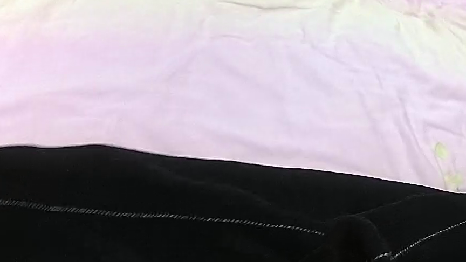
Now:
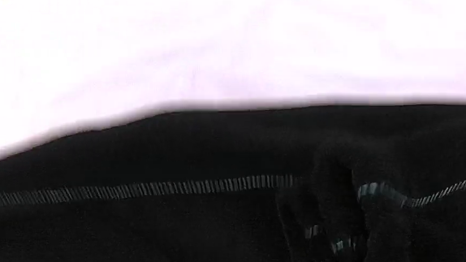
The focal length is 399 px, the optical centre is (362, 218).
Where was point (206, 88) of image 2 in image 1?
[129, 130]
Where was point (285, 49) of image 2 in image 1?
[199, 107]
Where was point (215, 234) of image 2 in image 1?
[130, 258]
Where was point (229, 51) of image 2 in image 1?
[152, 100]
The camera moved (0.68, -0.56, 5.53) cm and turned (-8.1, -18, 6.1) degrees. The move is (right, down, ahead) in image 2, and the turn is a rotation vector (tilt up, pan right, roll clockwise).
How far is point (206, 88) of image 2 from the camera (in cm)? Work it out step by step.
Match in image 1: (129, 130)
Lens distortion: too large to triangulate
Estimated depth ≈ 25.6 cm
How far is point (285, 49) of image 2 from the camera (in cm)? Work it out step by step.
Match in image 1: (199, 107)
Lens distortion: too large to triangulate
Estimated depth ≈ 27.8 cm
